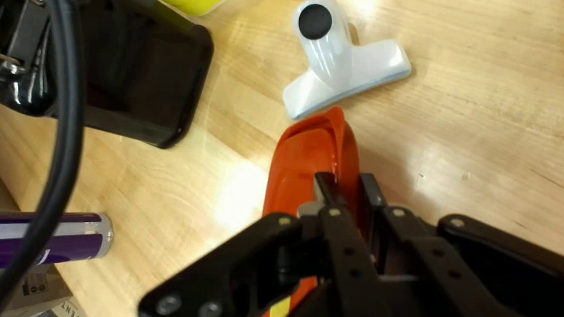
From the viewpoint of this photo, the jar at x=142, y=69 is 29cm away.
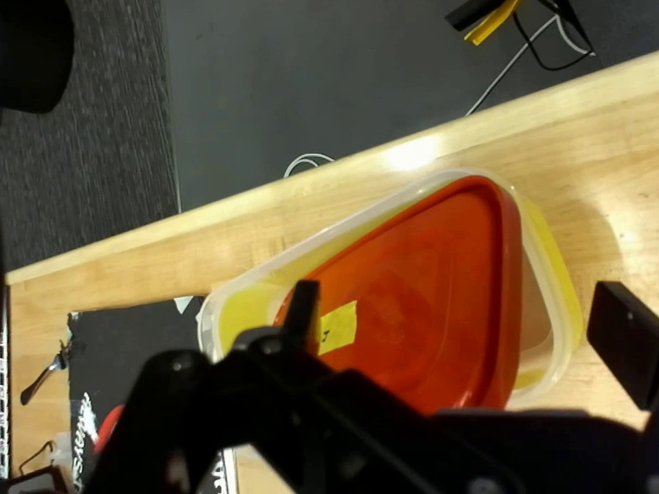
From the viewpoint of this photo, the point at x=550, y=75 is 118cm away.
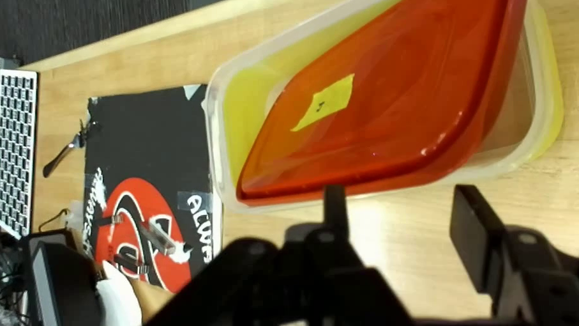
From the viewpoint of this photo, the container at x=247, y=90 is 37cm away.
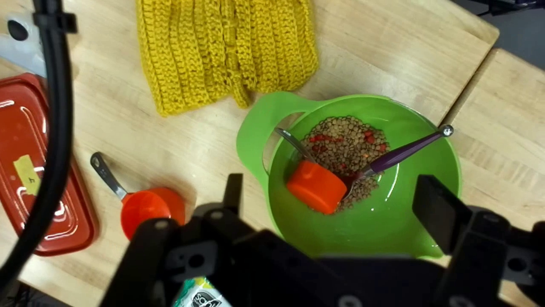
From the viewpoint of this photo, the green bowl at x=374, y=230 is 37cm away.
